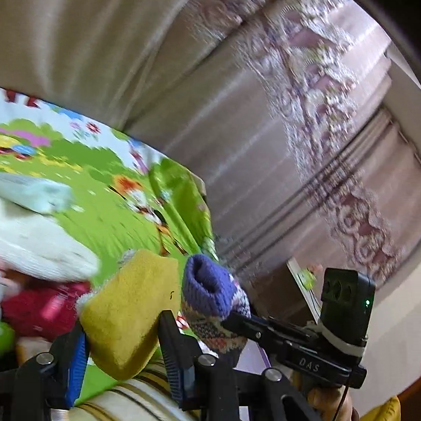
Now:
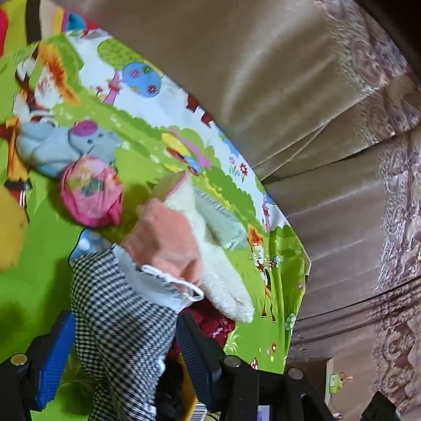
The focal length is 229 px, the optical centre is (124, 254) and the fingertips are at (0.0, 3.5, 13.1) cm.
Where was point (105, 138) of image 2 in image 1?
out of view
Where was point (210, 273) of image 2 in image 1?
[12, 247]
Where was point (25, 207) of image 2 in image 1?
out of view
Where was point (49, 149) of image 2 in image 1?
out of view
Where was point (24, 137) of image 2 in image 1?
out of view
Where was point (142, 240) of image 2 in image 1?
out of view
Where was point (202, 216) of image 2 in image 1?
out of view
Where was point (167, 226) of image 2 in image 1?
out of view
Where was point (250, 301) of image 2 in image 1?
[83, 254]
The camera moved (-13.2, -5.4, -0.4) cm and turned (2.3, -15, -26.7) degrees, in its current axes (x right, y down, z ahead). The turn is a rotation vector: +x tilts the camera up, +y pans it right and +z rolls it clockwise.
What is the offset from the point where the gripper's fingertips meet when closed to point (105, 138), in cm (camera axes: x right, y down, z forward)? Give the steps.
Same point in image 1: out of view, so can't triangulate
Depth by eye ≈ 24.7 cm
Right of the camera ≈ -2.2 cm
Down from the camera ≈ -13.9 cm
Offset = (right, down, depth) − fingertips = (-2.2, -13.9, 24.7) − (0.0, 3.5, 13.1) = (-2.2, -17.4, 11.6) cm
If I closed now, would that point be between the fingertips? no
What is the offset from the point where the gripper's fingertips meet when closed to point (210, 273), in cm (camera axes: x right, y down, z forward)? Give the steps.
Same point in image 1: (12, 247)
Lens distortion: too large to triangulate
Depth by eye ≈ 22.3 cm
Right of the camera ≈ 8.9 cm
Down from the camera ≈ 1.9 cm
Offset = (right, down, depth) − fingertips = (8.9, 1.9, 22.3) − (0.0, 3.5, 13.1) = (8.9, -1.6, 9.2) cm
If I closed now, would that point be between the fingertips? no
